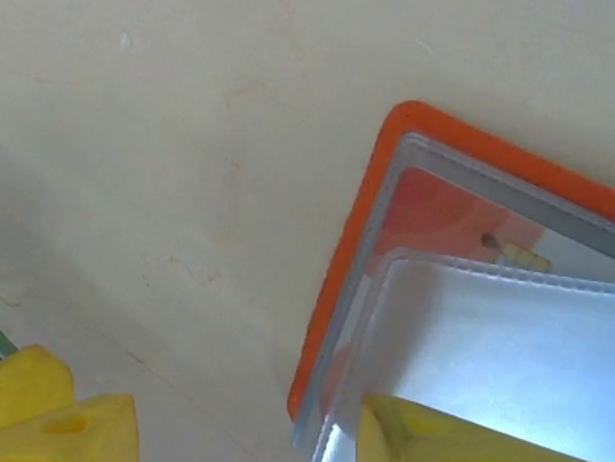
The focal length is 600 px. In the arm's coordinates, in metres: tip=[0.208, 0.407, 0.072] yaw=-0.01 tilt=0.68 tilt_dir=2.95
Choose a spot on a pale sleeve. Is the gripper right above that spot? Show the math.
Pale sleeve: at (544, 344)
Where the gripper would land: (394, 296)
Gap right in the picture ≈ 0.031 m
Gap up in the picture ≈ 0.001 m
Picture right, in the arm's axes = (cos(yaw), sin(yaw)) = (cos(-0.01), sin(-0.01)) = (1.000, -0.010)
Picture up, in the arm's axes = (-sin(yaw), cos(yaw)) = (0.010, 1.000)
Move = gap right · picture right + gap up · picture up = 0.031 · (1.000, -0.010) + 0.001 · (0.010, 1.000) = (0.031, 0.001) m
New position = tip + move = (0.208, 0.407) + (0.031, 0.001) = (0.239, 0.408) m
Distance to move = √(0.031² + 0.001²) = 0.031 m
Lined up (within 0.02 m)? 0.031 ≥ 0.02, so no
